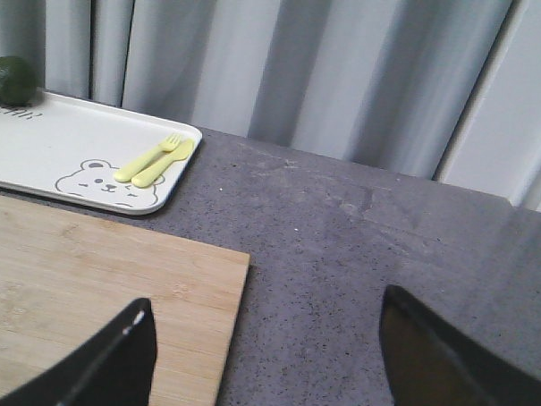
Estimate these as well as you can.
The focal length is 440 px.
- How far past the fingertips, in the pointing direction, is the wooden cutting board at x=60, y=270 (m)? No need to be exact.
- That'd be 0.23 metres.
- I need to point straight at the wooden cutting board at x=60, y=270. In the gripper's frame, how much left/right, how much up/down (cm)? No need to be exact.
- Aligning the claw with the wooden cutting board at x=60, y=270 in the tool frame takes 18 centimetres to the left and 11 centimetres down.
